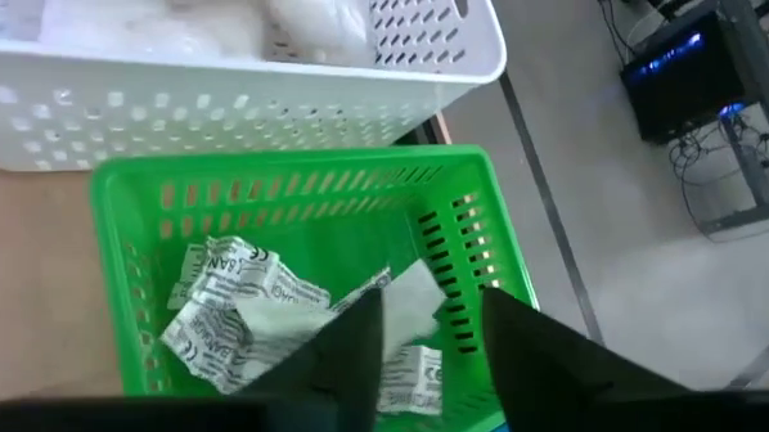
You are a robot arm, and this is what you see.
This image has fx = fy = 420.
Mirror this picture across its horizontal midline: is the crumpled printed sachets at (230, 309) now left or right of centre?
Answer: Left.
Is the crumpled printed sachets at (230, 309) in the direction the gripper goes when it moves left in the camera image?
Answer: Yes.
